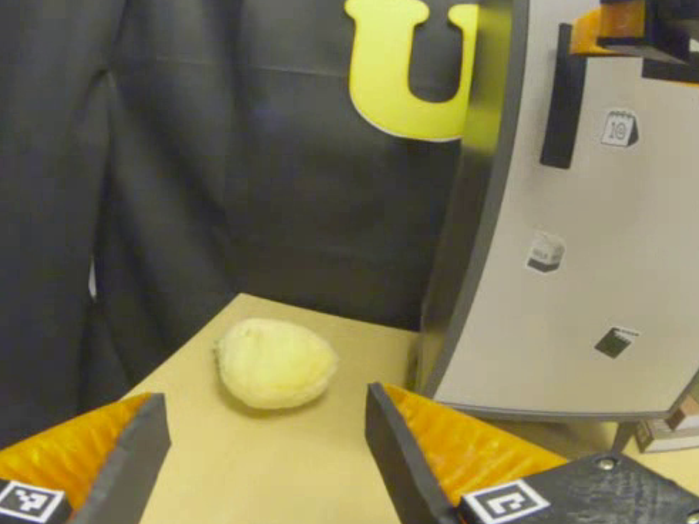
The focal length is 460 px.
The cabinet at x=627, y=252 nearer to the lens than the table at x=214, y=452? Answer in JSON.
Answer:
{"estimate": true}
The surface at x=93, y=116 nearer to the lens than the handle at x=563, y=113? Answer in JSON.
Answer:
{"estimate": false}
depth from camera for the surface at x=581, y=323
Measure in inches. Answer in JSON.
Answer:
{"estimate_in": 18.4}
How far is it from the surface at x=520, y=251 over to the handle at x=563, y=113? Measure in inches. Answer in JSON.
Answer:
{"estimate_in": 6.3}
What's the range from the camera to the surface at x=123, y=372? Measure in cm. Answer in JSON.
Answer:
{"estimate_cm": 109.0}
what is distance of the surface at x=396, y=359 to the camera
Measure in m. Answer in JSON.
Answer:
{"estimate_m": 0.849}
